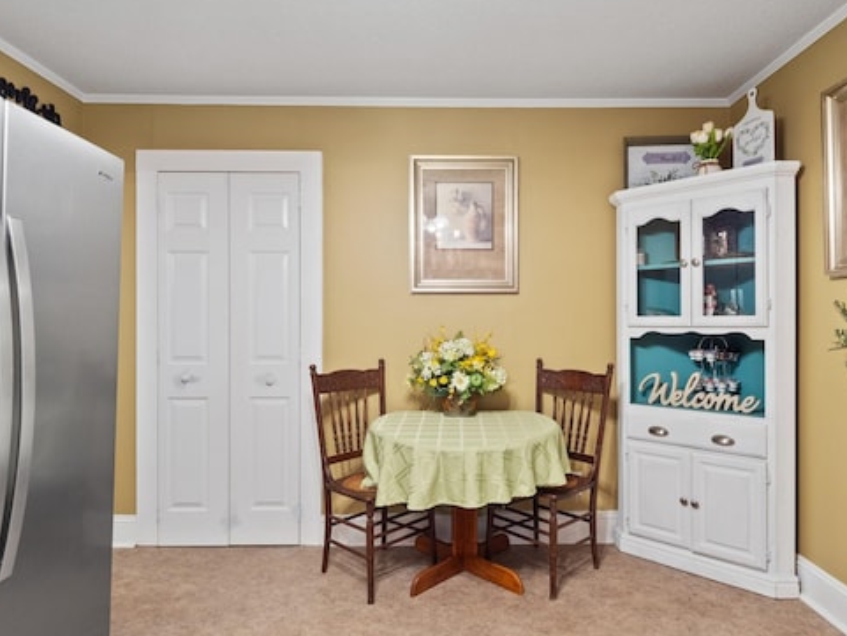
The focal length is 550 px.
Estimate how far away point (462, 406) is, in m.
3.05
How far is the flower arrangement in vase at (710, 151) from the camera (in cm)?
287.9
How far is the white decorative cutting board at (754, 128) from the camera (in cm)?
275.1
